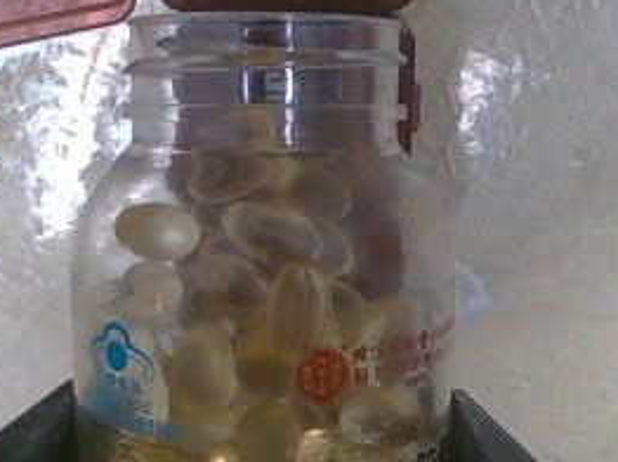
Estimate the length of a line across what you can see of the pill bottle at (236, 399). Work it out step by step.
Real size ~ 4.6 cm
Edge pixels: (79, 399), (446, 399)
Size in pixels = 446 - 79 = 367 px
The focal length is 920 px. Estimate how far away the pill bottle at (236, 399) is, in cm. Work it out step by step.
Distance from the camera = focal length * real size / size in pixels = 920 * 4.6 / 367 = 11.5 cm
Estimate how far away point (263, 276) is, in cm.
10.5
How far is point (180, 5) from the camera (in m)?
0.136
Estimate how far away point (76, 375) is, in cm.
11.8
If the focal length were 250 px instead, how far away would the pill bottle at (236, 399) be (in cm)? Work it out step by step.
Distance from the camera = focal length * real size / size in pixels = 250 * 4.6 / 367 = 3.1 cm
